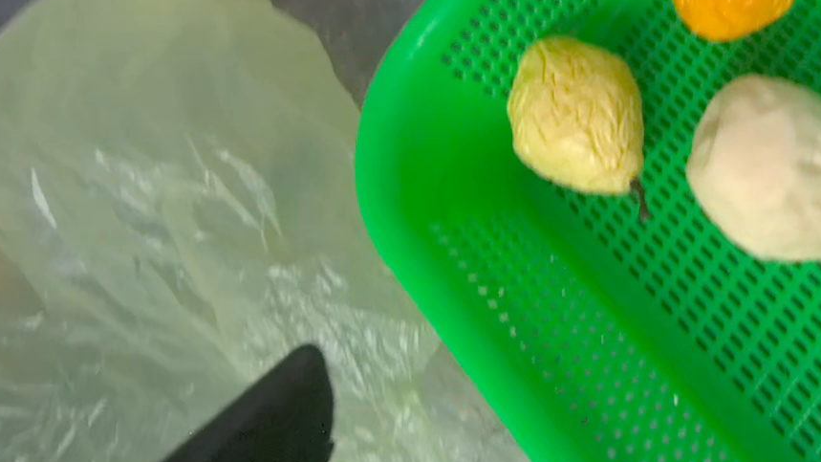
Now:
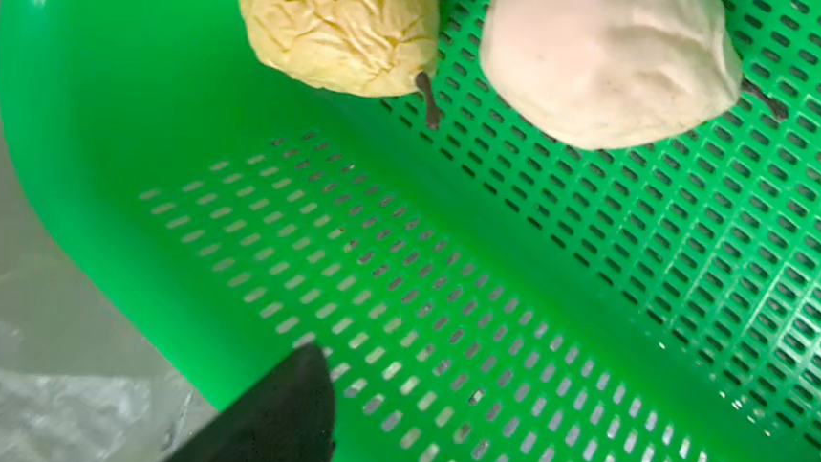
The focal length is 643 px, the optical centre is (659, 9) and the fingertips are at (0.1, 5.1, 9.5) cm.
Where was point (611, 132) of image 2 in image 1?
[784, 242]
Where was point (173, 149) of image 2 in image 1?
[442, 201]
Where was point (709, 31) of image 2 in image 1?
out of view
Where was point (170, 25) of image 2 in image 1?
[458, 111]
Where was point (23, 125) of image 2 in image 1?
[366, 159]
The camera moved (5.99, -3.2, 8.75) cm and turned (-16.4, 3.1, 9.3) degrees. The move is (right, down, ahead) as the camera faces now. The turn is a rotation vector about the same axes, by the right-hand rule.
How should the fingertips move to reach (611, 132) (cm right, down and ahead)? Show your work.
In image 1: (784, 242)
Lens distortion: small
With the camera's turn undone = (784, 242) rotated by (16.4, -3.1, -9.3) degrees = (762, 29)
Parallax in x = 762 - 611 = 151 px
Pixels from centre = 762 - 659 = 103 px
Depth = (focal length × move right - pixels from centre × move ahead) / parallax = (643 × 5.99 - 103 × 8.75) / 151 = (3851.57 - 901.25) / 151 = 2950.32 / 151 = 19.5 cm
Right of the camera ≈ -1.4 cm
Down from the camera ≈ 3.5 cm
Offset = (right, down, depth) - fingertips = (-1.4, 3.5, 19.5) - (0.1, 5.1, 9.5) = (-1.5, -1.6, 10.0) cm
Between the fingers? no
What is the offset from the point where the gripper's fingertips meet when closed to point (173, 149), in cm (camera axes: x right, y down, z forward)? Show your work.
In image 1: (442, 201)
Lens distortion: small
With the camera's turn undone = (442, 201) rotated by (16.4, -3.1, -9.3) degrees = (433, 48)
Parallax in x = 433 - 173 = 260 px
Pixels from centre = 433 - 659 = -226 px
Depth = (focal length × move right - pixels from centre × move ahead) / parallax = (643 × 5.99 - (-226) × 8.75) / 260 = (3851.57 - (-1977.5)) / 260 = 5829.07 / 260 = 22.4 cm
Right of the camera ≈ -16.9 cm
Down from the camera ≈ 4.6 cm
Offset = (right, down, depth) - fingertips = (-16.9, 4.6, 22.4) - (0.1, 5.1, 9.5) = (-17.0, -0.5, 12.9) cm
Between the fingers? no
